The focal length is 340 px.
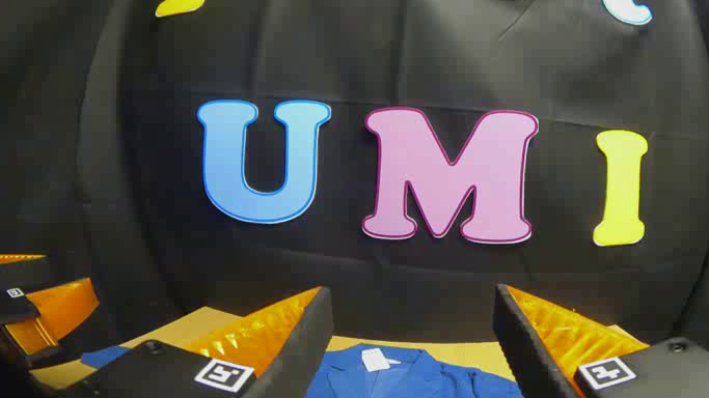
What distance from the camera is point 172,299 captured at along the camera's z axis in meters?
0.881

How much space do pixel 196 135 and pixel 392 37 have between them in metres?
0.541

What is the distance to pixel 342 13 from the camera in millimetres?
657

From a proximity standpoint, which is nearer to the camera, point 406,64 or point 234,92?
point 406,64

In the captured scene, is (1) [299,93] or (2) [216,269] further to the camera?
(2) [216,269]

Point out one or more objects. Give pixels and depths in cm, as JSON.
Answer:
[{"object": "white tag", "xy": [374, 359], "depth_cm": 65.3}]

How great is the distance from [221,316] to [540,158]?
0.906 meters

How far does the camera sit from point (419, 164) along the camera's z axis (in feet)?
2.148

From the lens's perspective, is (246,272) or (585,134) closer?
(585,134)

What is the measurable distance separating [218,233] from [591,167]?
0.897 metres

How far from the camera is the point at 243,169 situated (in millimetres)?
733

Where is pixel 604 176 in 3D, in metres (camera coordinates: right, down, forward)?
(0.554, -0.035, 0.587)

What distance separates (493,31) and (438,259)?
59.5 centimetres

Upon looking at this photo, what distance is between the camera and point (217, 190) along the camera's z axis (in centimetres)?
75.0

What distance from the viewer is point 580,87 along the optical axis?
58.1 centimetres

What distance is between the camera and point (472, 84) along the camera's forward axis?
0.621m

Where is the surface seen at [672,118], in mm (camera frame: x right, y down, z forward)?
(815, -199, 535)

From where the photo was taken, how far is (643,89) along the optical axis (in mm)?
548
